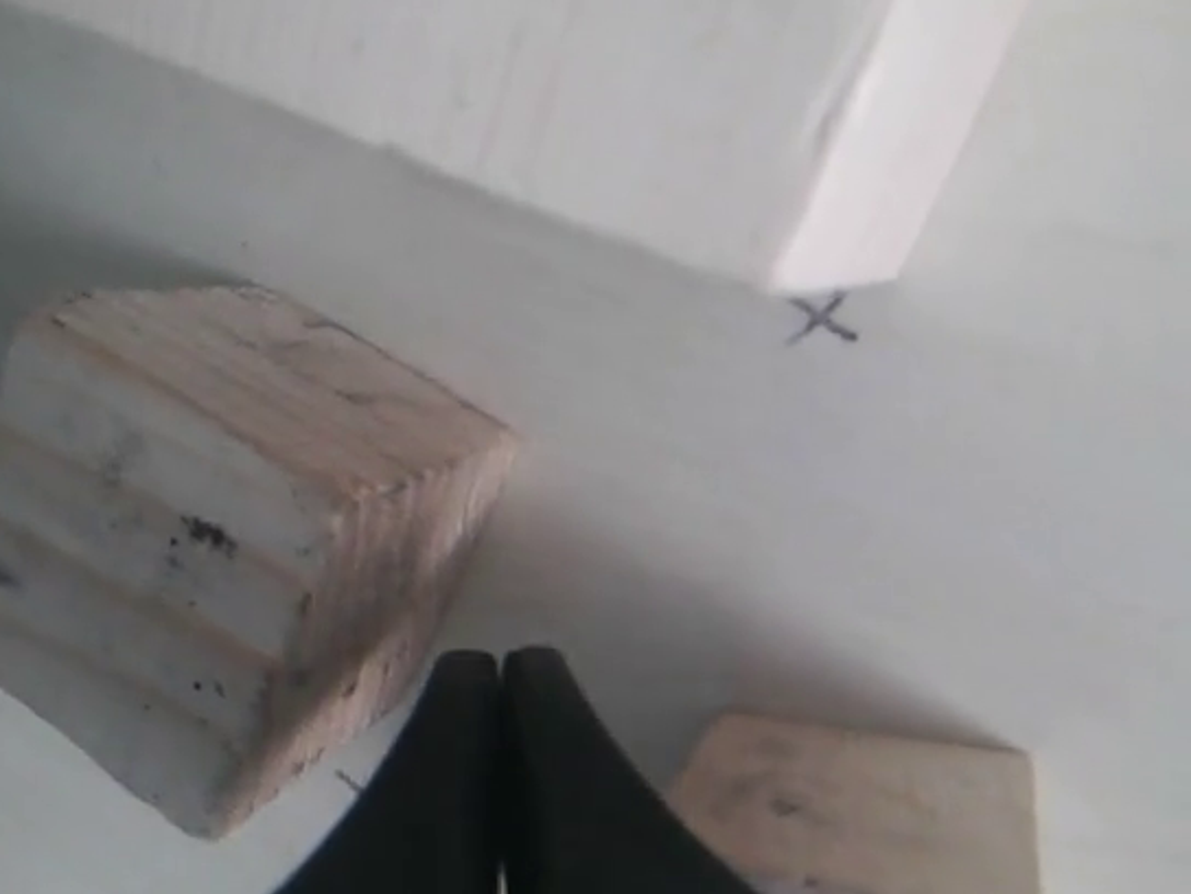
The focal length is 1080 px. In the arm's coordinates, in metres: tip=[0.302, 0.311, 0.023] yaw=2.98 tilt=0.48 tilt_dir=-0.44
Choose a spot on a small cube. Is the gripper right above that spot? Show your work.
Small cube: at (876, 846)
Going straight down, the gripper lands at: (620, 609)
Gap right in the picture ≈ 0.039 m
Gap up in the picture ≈ -0.007 m
Picture right, in the arm's axes = (cos(yaw), sin(yaw)) = (cos(2.98), sin(2.98)) = (-0.987, 0.161)
Picture up, in the arm's axes = (-sin(yaw), cos(yaw)) = (-0.161, -0.987)
Move = gap right × picture right + gap up × picture up = 0.039 × (-0.987, 0.161) + (-0.007) × (-0.161, -0.987) = (-0.037, 0.013) m
Goal = tip + move = (0.302, 0.311) + (-0.037, 0.013) = (0.265, 0.324) m
Distance to move = √((-0.037)² + 0.013²) = 0.039 m
Lined up (within 0.02 m)? 0.039 ≥ 0.02, so no
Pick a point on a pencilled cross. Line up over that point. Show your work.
Pencilled cross: at (822, 321)
Going straight down, the gripper lands at: (620, 609)
Gap right in the picture ≈ 0.023 m
Gap up in the picture ≈ 0.044 m
Picture right, in the arm's axes = (cos(yaw), sin(yaw)) = (cos(2.98), sin(2.98)) = (-0.987, 0.161)
Picture up, in the arm's axes = (-sin(yaw), cos(yaw)) = (-0.161, -0.987)
Move = gap right × picture right + gap up × picture up = 0.023 × (-0.987, 0.161) + 0.044 × (-0.161, -0.987) = (-0.030, -0.040) m
Goal = tip + move = (0.302, 0.311) + (-0.030, -0.040) = (0.272, 0.271) m
Distance to move = √((-0.030)² + (-0.040)²) = 0.050 m
Lined up before moving (within 0.02 m)? 0.050 ≥ 0.02, so no
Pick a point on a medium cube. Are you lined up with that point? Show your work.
Medium cube: at (209, 542)
Going straight down, the gripper lands at: (620, 609)
Gap right in the picture ≈ -0.034 m
Gap up in the picture ≈ 0.019 m
Picture right, in the arm's axes = (cos(yaw), sin(yaw)) = (cos(2.98), sin(2.98)) = (-0.987, 0.161)
Picture up, in the arm's axes = (-sin(yaw), cos(yaw)) = (-0.161, -0.987)
Move = gap right × picture right + gap up × picture up = -0.034 × (-0.987, 0.161) + 0.019 × (-0.161, -0.987) = (0.030, -0.024) m
Goal = tip + move = (0.302, 0.311) + (0.030, -0.024) = (0.332, 0.287) m
Distance to move = √(0.030² + (-0.024)²) = 0.038 m
Lined up (within 0.02 m)? 0.038 ≥ 0.02, so no
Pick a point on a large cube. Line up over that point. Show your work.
Large cube: at (513, 77)
Going straight down, the gripper lands at: (620, 609)
Gap right in the picture ≈ 0.014 m (measured in the arm's xy plane; from this camera angle, the point appears left of the landing spot)
Gap up in the picture ≈ 0.067 m
Picture right, in the arm's axes = (cos(yaw), sin(yaw)) = (cos(2.98), sin(2.98)) = (-0.987, 0.161)
Picture up, in the arm's axes = (-sin(yaw), cos(yaw)) = (-0.161, -0.987)
Move = gap right × picture right + gap up × picture up = 0.014 × (-0.987, 0.161) + 0.067 × (-0.161, -0.987) = (-0.025, -0.064) m
Goal = tip + move = (0.302, 0.311) + (-0.025, -0.064) = (0.277, 0.247) m
Distance to move = √((-0.025)² + (-0.064)²) = 0.069 m
Lined up before moving (within 0.02 m)? 0.069 ≥ 0.02, so no
